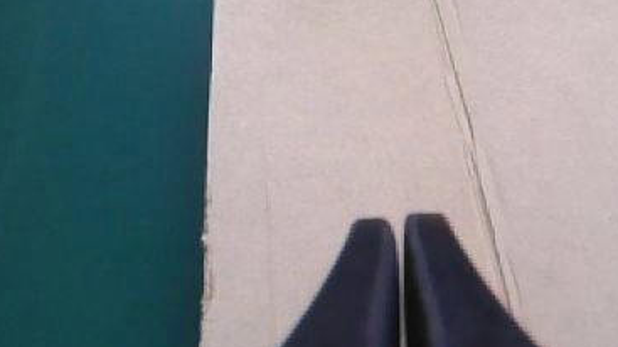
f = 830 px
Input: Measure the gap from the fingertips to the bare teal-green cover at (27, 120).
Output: approx. 29.5 cm
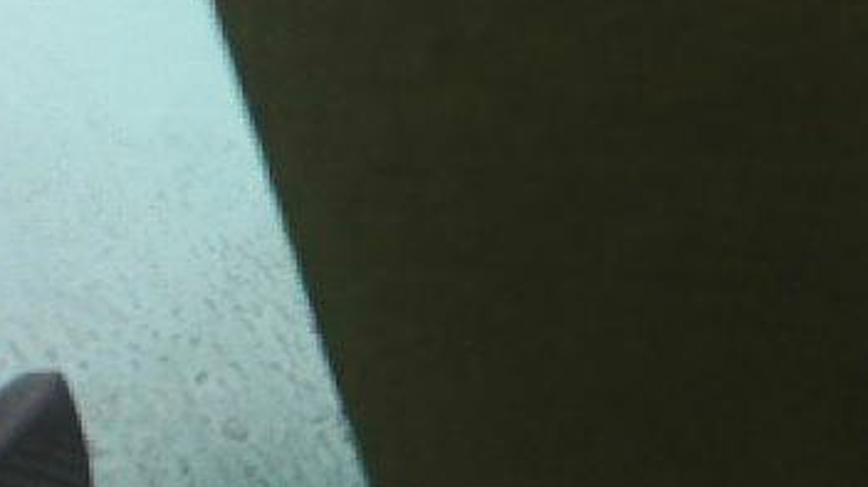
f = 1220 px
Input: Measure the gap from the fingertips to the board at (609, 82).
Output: approx. 3.8 cm
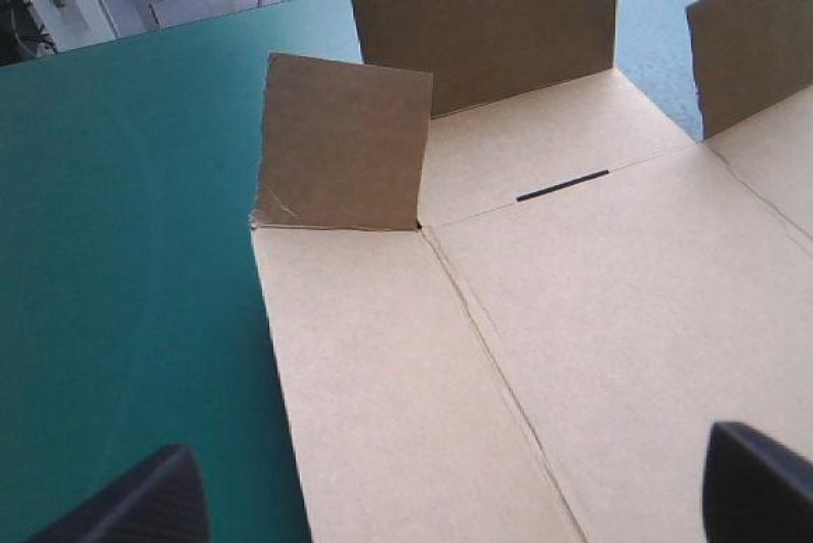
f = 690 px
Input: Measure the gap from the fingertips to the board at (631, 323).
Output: approx. 23.4 cm
